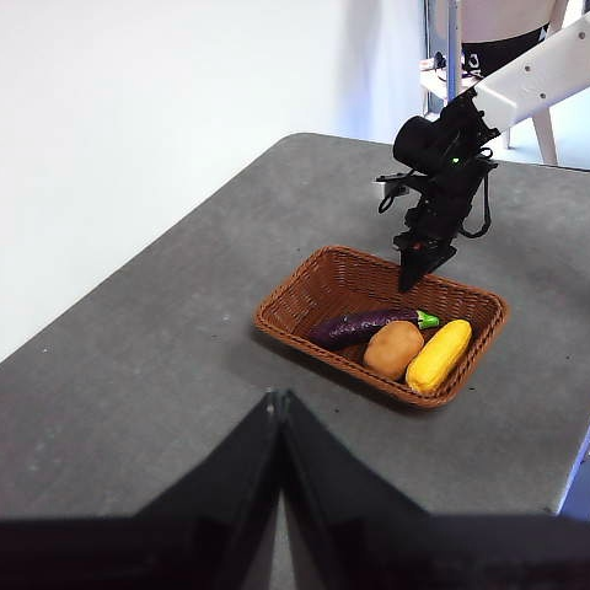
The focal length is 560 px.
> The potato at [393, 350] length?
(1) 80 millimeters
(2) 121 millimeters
(1)
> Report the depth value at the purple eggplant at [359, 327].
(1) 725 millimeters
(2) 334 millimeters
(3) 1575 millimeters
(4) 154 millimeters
(1)
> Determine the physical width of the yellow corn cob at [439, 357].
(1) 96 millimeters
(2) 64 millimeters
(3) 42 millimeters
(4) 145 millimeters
(3)
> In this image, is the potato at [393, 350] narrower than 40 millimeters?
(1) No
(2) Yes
(1)
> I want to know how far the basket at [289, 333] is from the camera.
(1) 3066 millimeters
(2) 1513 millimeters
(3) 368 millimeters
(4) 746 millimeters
(4)
